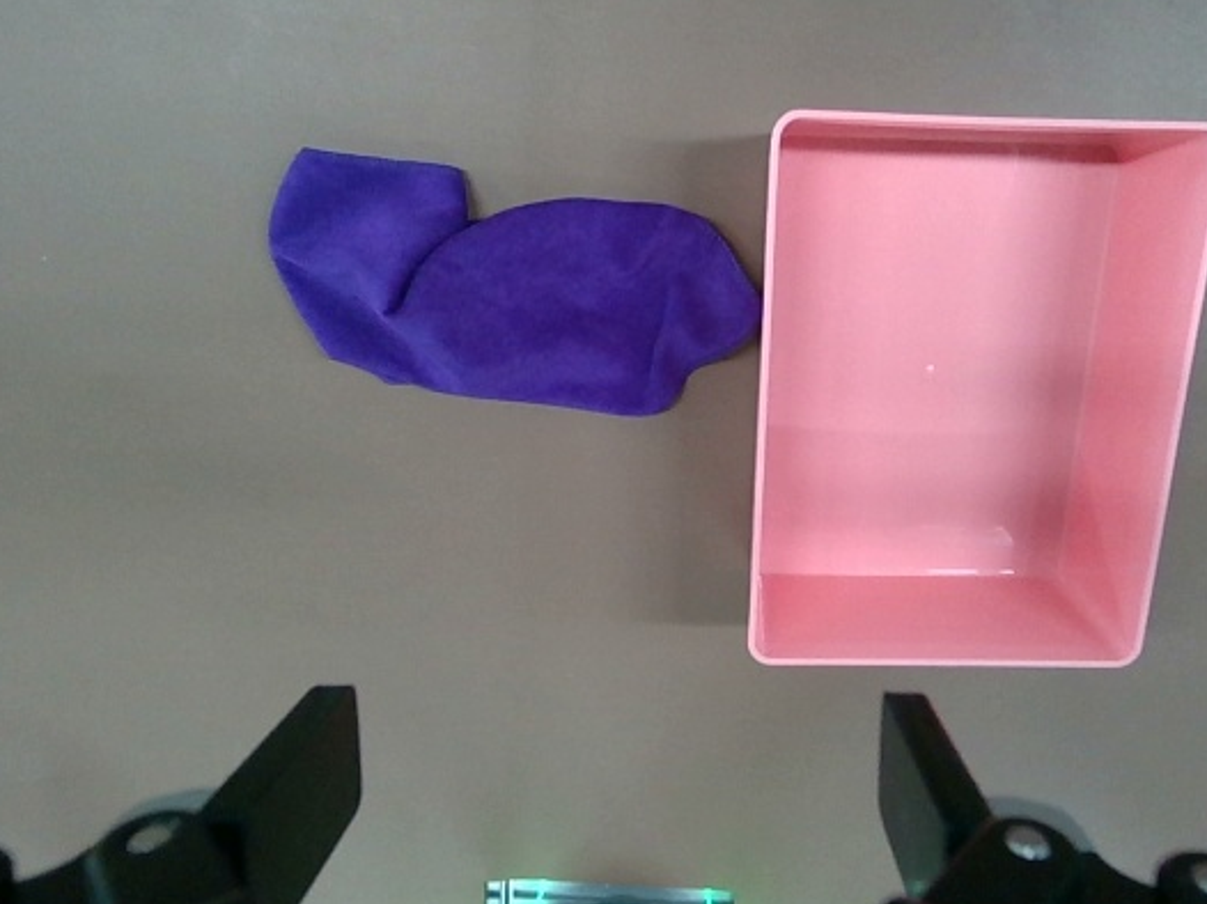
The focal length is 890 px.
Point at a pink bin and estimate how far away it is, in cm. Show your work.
Position in the image: (985, 285)
Opposite edges: (762, 383), (1182, 402)
Size in the image = sqrt((1182 - 762)^2 + (402 - 383)^2) = 420 px
Actual size ≈ 24.9 cm
Depth = focal length * actual size / size in the image = 890 * 24.9 / 420 = 52.8 cm
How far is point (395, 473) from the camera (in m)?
0.61
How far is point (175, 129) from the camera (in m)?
0.55
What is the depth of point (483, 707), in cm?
65.8
